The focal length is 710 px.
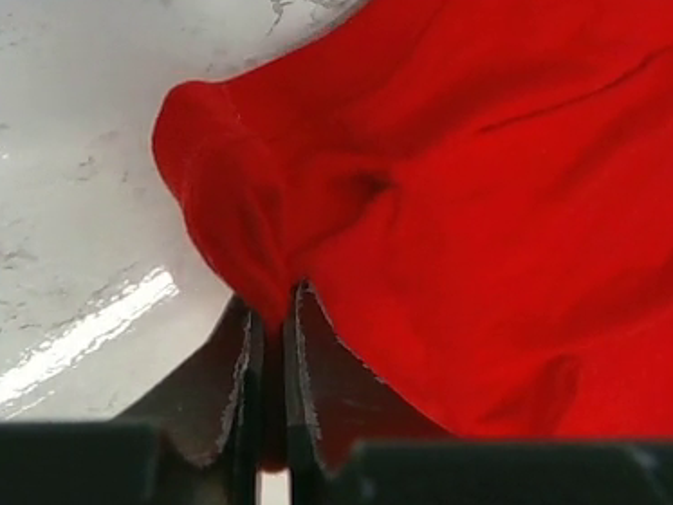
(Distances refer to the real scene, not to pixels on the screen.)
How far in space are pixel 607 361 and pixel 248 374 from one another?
266 mm

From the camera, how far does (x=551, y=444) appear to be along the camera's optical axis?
3.5 centimetres

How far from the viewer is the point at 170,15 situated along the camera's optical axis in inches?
6.47

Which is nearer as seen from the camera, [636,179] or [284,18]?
[284,18]

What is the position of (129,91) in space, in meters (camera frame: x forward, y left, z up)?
(0.169, 0.051, 0.040)

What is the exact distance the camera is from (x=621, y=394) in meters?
0.343

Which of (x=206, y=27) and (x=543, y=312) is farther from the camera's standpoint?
(x=543, y=312)

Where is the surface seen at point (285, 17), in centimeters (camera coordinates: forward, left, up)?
(18.1, 1.3, 6.2)

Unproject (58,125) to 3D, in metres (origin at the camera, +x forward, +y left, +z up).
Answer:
(0.164, 0.067, 0.031)

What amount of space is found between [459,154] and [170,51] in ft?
0.316

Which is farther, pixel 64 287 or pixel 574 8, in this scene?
pixel 574 8

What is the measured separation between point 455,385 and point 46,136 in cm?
17.9

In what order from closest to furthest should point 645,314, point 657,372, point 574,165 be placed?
point 574,165 → point 645,314 → point 657,372

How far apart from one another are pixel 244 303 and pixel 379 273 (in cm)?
10.6

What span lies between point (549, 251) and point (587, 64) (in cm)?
7.3

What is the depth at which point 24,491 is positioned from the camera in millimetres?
32

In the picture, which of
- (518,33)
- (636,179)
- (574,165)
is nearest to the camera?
(518,33)

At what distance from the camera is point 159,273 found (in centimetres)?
20.3

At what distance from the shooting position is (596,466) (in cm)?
3.4

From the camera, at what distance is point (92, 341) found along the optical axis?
0.667 feet

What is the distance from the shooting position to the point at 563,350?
30.1 centimetres

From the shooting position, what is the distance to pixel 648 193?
29.2cm

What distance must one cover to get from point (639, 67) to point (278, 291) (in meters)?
0.185
